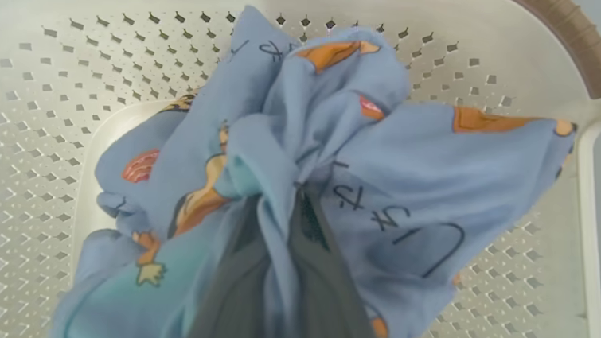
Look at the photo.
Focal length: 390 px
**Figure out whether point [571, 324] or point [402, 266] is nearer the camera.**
Looking at point [402, 266] and point [571, 324], the camera sits closer to point [402, 266].

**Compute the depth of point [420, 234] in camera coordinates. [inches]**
The distance between the lens and point [420, 234] is 4 inches.

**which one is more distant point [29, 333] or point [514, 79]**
Of the two, point [29, 333] and point [514, 79], the farther is point [29, 333].

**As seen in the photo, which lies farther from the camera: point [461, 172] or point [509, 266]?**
Of point [461, 172] and point [509, 266], the more distant from the viewpoint is point [509, 266].

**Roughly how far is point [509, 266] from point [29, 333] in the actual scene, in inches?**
Going straight from point [509, 266] to point [29, 333] covers 10 inches.

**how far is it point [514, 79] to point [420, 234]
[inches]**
distance from point [514, 79] to point [420, 234] is roughly 4 inches

